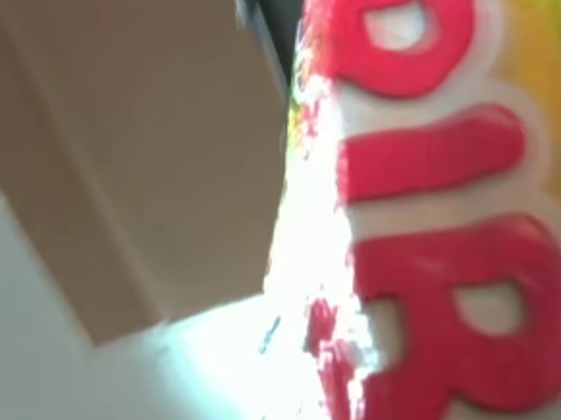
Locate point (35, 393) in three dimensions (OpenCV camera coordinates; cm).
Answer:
(-99.2, 74.9, 252.6)

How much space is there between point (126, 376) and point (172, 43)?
6.318 ft

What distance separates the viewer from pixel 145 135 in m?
0.947

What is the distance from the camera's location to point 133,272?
1054 millimetres

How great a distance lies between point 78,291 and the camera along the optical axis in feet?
3.589

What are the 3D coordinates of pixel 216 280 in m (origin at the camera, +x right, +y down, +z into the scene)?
(-0.102, 0.115, 1.014)

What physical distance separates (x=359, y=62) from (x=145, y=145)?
2.998ft

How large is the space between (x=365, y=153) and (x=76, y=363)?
104.19 inches

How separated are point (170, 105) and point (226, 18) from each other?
15.5cm

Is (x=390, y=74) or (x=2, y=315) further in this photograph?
(x=2, y=315)

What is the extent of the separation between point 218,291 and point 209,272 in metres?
0.037

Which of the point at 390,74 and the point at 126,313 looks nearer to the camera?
the point at 390,74

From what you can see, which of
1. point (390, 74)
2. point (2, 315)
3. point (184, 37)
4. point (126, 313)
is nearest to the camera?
point (390, 74)

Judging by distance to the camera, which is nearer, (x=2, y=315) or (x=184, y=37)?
(x=184, y=37)

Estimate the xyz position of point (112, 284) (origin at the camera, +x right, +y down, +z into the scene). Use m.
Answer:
(-0.285, 0.128, 1.073)

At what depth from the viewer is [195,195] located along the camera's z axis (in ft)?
3.152

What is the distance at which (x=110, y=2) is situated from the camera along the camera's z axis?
2.884 ft

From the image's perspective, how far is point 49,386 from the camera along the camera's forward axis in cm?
252.2

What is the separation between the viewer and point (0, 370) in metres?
2.507

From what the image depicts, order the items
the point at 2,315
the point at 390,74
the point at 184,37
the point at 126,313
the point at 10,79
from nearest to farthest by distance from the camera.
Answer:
1. the point at 390,74
2. the point at 184,37
3. the point at 10,79
4. the point at 126,313
5. the point at 2,315

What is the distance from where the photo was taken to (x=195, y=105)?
2.950 ft

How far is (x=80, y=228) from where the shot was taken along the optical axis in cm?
104.1

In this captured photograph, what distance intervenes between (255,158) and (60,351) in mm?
1910
